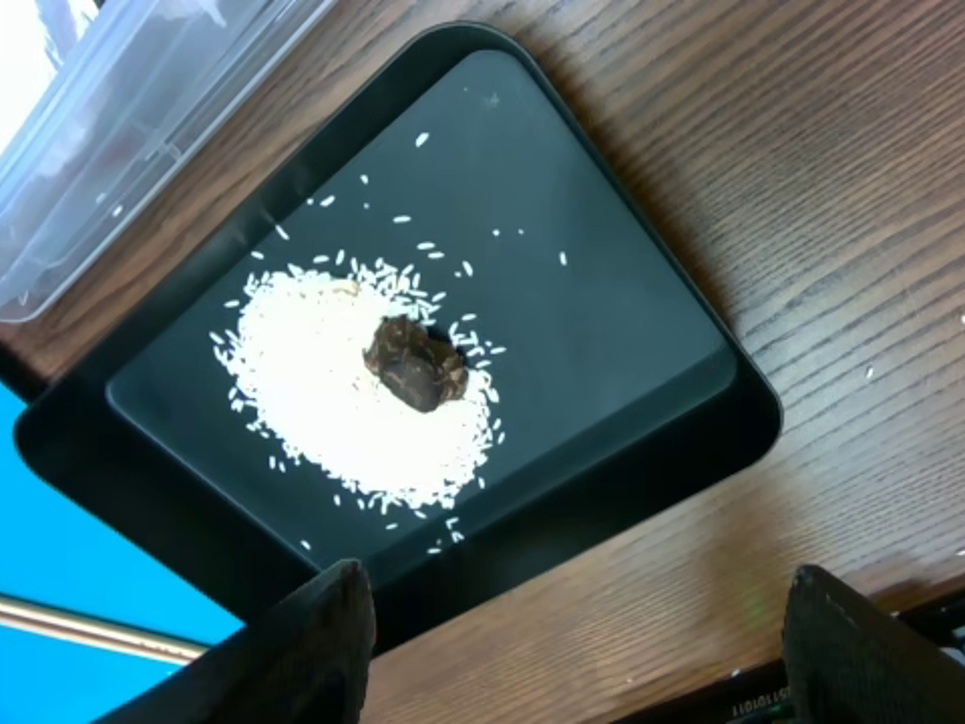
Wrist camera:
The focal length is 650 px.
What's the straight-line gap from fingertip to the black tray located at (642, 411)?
19.8 cm

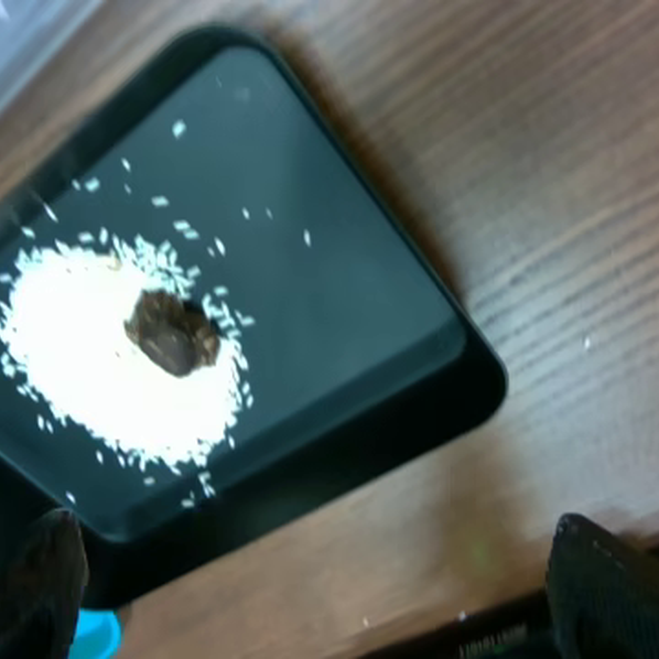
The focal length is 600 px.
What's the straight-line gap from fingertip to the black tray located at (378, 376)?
19.6 cm

